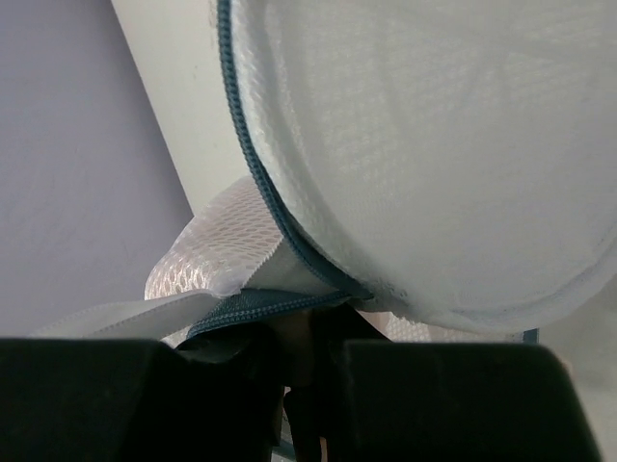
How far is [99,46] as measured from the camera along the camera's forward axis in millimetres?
569

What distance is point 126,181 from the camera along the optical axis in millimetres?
583

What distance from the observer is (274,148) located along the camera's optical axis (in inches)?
2.97

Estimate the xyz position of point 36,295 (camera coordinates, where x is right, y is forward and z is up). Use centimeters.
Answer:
(-38.1, 50.9, -9.0)

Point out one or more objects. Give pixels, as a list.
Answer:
- white mesh dome (424, 144)

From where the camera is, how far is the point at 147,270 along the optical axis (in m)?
0.59

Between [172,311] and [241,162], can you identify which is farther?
[241,162]

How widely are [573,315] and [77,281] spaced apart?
23.14 inches

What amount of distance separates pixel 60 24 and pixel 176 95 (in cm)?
23.6

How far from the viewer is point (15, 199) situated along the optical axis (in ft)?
1.65

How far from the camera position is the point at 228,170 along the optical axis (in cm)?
44.8

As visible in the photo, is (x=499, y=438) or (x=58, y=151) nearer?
(x=499, y=438)

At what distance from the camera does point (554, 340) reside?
0.726 ft

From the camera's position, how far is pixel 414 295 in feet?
0.30

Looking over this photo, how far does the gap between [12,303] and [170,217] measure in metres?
0.24

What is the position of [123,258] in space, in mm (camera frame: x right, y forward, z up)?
(-294, 576, -45)

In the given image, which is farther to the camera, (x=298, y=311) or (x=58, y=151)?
(x=58, y=151)

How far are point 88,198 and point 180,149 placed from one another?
0.523ft
